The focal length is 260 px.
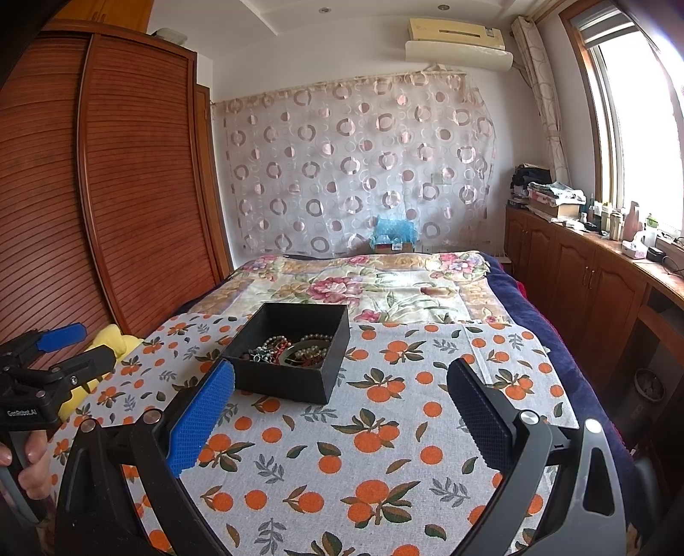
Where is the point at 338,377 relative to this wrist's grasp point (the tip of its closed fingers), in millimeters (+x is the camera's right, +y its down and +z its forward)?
(-4, 72, 184)

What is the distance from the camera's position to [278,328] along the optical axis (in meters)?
0.391

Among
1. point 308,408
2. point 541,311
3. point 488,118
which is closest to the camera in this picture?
point 308,408

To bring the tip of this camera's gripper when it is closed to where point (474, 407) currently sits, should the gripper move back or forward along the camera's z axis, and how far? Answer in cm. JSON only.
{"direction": "back", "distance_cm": 5.3}

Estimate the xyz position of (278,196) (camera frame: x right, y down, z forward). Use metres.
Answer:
(-0.534, -0.783, 2.119)

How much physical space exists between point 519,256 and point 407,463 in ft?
6.678

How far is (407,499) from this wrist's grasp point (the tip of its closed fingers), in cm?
15.3

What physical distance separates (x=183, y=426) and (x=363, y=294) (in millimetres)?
1094

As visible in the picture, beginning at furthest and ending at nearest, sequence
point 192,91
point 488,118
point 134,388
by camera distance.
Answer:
point 488,118 → point 192,91 → point 134,388

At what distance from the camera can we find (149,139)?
798 mm

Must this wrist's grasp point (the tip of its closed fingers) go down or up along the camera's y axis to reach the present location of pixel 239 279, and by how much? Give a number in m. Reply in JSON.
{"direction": "up", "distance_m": 0.087}

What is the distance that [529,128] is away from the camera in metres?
1.471

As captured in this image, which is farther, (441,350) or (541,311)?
(541,311)

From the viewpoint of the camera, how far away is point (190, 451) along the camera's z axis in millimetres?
61

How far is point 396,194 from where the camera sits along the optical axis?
6.566ft

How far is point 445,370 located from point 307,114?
2.156m

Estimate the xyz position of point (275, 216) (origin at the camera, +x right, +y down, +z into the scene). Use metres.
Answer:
(-0.567, -0.630, 2.193)

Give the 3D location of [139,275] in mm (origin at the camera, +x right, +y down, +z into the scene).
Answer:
(-829, -55, 852)

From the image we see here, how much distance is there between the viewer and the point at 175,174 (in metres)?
1.016

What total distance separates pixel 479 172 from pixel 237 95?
2.190m

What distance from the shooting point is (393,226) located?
81.22 inches

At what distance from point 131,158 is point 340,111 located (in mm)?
1590

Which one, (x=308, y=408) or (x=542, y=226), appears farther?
(x=542, y=226)

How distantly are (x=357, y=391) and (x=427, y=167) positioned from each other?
1.997 meters

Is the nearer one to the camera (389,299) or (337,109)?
(389,299)

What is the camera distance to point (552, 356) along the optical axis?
601mm

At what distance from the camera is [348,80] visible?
1619 mm
